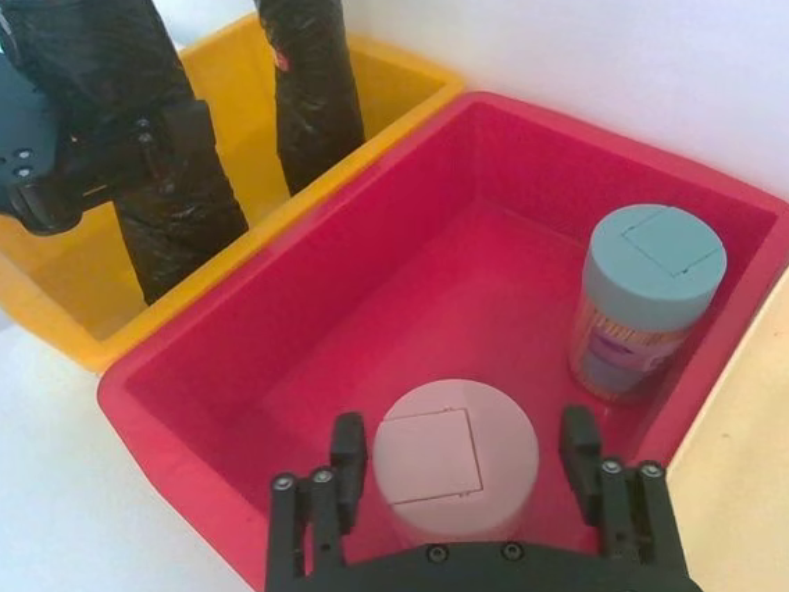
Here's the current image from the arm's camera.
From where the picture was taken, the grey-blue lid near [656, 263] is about 196mm away.
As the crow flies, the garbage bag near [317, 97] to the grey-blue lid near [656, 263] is 197mm.
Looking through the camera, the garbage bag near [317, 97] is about 288mm away.
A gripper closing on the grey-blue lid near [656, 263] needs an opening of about 47mm.
